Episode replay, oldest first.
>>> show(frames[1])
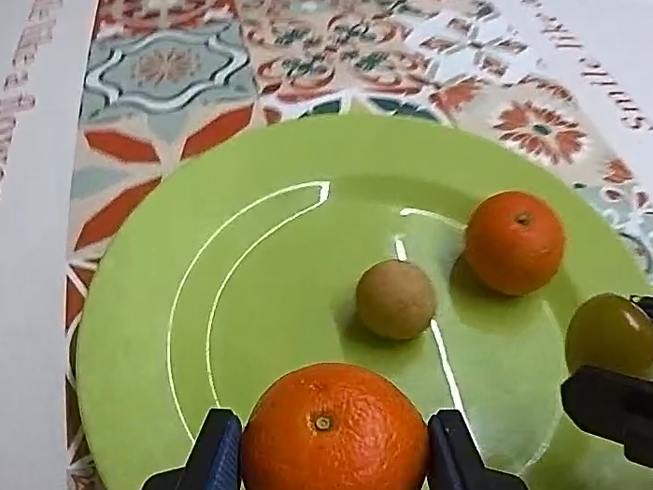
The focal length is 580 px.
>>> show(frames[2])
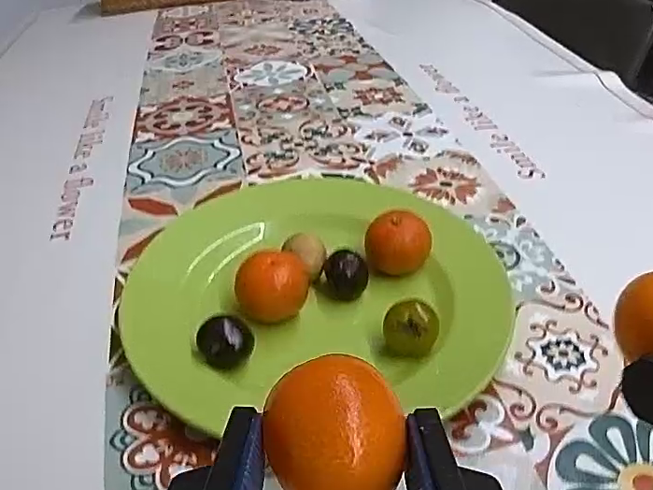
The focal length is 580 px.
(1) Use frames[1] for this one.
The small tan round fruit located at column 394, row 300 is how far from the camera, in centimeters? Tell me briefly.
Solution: Roughly 19.6 cm.
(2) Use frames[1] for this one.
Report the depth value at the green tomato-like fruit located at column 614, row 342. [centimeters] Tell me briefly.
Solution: Roughly 13.3 cm.
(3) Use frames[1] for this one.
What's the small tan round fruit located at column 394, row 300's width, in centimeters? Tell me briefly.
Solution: Roughly 2.9 cm.
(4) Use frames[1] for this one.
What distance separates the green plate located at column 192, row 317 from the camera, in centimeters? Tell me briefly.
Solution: Roughly 20.3 cm.
